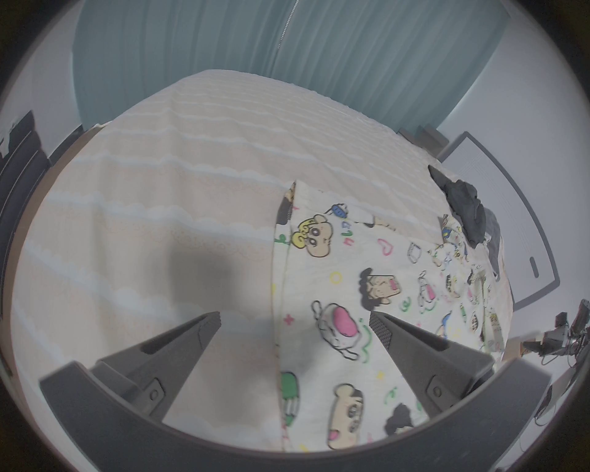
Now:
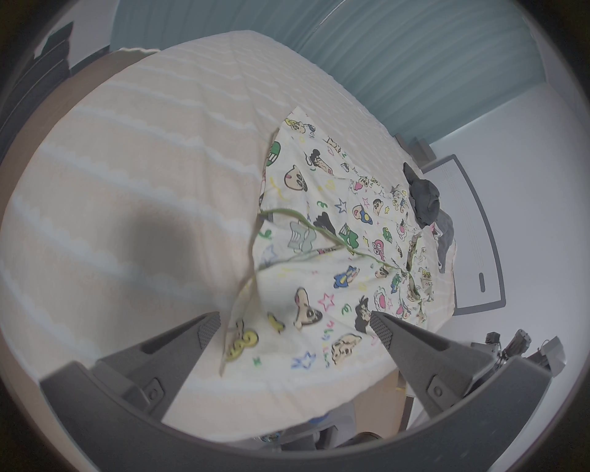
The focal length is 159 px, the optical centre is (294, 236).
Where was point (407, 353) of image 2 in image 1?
on the gripper
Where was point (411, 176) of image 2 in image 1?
[442, 180]
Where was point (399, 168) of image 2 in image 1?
[428, 177]
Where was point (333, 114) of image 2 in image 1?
[339, 145]
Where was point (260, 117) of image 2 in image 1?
[217, 243]
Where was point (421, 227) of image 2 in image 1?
[474, 247]
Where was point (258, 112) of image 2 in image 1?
[212, 228]
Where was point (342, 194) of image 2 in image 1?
hidden
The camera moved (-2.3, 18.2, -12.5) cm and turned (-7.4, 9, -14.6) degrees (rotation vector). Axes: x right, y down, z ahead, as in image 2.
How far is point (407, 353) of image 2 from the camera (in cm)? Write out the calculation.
Match in image 1: it moves with the camera, so can't triangulate
Depth ≈ 5.2 cm
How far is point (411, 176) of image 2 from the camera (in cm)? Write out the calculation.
Match in image 1: (442, 180)
Lens distortion: too large to triangulate
Depth ≈ 75.8 cm
